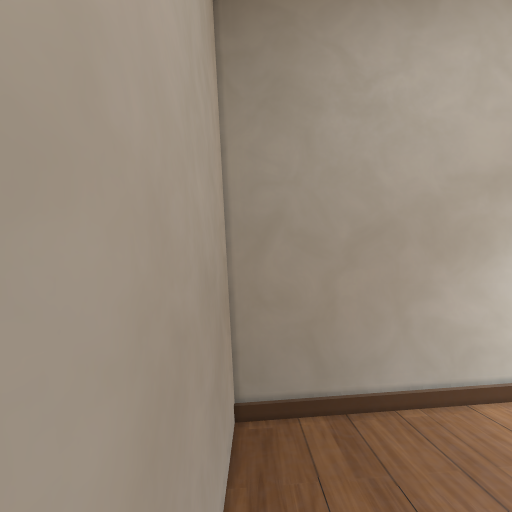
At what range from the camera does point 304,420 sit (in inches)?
62.82

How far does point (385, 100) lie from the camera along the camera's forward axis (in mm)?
1906

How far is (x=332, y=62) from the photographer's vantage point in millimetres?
1929

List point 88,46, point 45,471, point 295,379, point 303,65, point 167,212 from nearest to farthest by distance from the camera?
point 45,471, point 88,46, point 167,212, point 295,379, point 303,65

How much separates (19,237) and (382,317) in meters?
1.873

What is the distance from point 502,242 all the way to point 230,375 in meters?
1.878

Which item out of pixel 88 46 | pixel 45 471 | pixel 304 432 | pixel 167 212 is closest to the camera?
pixel 45 471

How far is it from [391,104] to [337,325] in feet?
4.917

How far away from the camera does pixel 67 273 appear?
23.2cm

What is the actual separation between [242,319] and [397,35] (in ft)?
7.148

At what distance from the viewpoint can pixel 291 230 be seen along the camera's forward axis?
1809 mm

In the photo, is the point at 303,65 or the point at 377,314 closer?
the point at 377,314

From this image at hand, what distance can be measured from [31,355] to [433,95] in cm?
246.3

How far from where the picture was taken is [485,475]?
3.536ft

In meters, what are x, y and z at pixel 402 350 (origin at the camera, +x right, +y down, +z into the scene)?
(0.894, 0.576, 1.743)

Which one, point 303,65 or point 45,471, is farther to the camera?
point 303,65

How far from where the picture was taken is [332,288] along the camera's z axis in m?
1.776

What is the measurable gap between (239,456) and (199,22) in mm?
1885

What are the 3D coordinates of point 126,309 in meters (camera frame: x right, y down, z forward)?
(-0.152, 0.063, 0.335)

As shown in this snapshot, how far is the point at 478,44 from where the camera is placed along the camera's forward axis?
77.02 inches

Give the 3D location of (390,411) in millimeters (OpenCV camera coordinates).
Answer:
(770, 890, 1636)

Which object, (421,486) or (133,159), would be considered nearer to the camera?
(133,159)

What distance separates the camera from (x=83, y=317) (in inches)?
9.84
